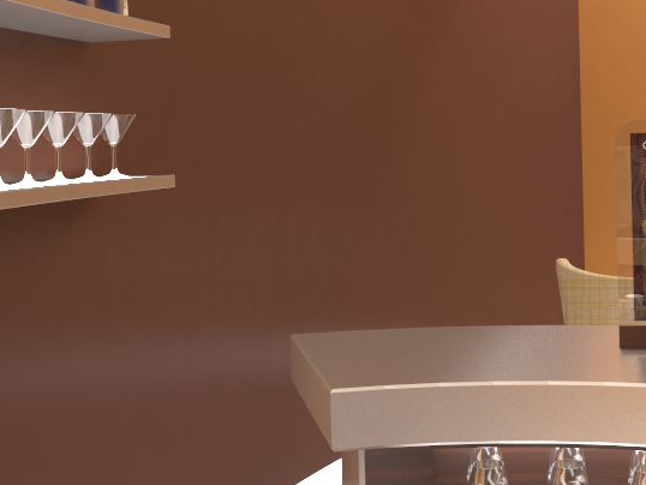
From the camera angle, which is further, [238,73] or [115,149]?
[238,73]

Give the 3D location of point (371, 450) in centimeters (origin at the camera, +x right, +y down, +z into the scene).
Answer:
(8, 34, 178)

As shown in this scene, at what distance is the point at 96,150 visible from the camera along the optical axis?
313cm

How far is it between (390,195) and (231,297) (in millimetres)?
1380

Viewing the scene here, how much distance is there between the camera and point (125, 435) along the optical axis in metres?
3.32

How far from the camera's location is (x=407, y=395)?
1710 mm

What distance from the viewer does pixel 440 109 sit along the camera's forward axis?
17.9 ft

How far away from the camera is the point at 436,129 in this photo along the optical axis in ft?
17.9

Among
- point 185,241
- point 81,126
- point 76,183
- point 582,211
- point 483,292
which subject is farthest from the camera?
point 582,211

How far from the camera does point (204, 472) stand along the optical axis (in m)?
3.80

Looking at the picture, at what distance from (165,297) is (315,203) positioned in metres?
1.15

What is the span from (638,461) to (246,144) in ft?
8.33

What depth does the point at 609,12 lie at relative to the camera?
654 cm

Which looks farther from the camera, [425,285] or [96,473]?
[425,285]

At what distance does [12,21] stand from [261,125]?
1.67 m

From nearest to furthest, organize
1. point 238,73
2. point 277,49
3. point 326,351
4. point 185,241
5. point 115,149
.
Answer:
point 326,351, point 115,149, point 185,241, point 238,73, point 277,49

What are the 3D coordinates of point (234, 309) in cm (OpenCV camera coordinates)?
(-32, 24, 398)

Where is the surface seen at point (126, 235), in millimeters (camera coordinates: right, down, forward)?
(-596, -23, 3306)

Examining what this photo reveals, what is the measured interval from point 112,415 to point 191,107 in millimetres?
1081

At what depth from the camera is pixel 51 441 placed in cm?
292

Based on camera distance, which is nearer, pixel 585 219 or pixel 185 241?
pixel 185 241

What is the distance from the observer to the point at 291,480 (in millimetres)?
4395

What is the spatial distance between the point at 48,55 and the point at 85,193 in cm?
54
